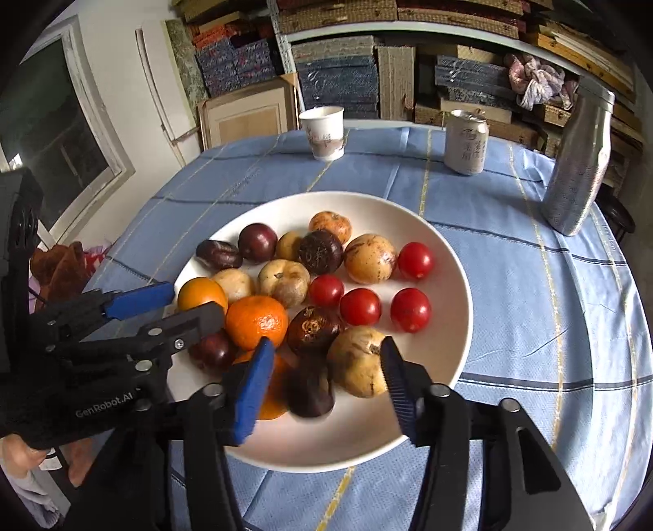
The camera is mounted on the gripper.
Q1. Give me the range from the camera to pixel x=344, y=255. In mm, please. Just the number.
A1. 208

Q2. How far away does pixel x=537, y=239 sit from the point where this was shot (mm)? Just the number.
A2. 221

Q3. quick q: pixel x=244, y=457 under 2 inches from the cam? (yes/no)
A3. No.

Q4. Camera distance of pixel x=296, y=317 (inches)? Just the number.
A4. 7.1

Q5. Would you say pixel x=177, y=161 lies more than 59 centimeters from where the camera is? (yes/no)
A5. Yes.

